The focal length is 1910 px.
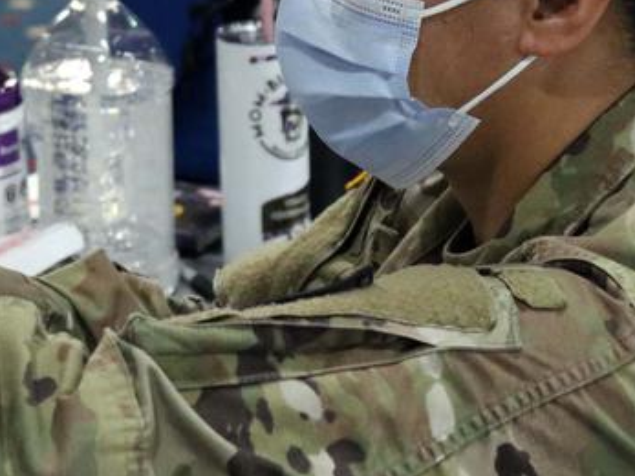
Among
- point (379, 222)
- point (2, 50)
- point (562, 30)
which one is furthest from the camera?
point (2, 50)

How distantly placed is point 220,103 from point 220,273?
37 centimetres

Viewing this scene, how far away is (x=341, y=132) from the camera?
1.39 metres

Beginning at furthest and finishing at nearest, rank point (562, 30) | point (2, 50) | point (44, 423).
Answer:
point (2, 50) > point (562, 30) > point (44, 423)

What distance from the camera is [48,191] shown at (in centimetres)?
196

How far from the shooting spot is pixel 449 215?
1434 mm

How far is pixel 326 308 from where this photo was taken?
42.6 inches

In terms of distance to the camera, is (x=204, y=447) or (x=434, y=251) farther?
(x=434, y=251)

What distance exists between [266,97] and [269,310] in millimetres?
849

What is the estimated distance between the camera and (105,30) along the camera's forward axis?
2060 mm

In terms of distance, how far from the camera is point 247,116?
193 centimetres

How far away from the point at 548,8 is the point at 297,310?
0.31 meters

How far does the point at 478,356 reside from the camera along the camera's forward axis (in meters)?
1.06

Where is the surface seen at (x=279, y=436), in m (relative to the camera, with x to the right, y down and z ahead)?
(-0.02, 0.11, 1.02)

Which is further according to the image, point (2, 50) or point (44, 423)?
point (2, 50)

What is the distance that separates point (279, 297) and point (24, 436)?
58 centimetres

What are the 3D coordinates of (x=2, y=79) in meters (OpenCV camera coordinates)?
(-0.29, -0.15, 1.77)

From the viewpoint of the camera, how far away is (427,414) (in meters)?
1.04

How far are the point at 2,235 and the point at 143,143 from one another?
218 mm

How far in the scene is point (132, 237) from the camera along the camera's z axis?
76.2 inches

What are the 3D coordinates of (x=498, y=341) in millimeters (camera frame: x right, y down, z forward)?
(101, 58, 1065)

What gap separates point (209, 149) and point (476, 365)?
1224 millimetres
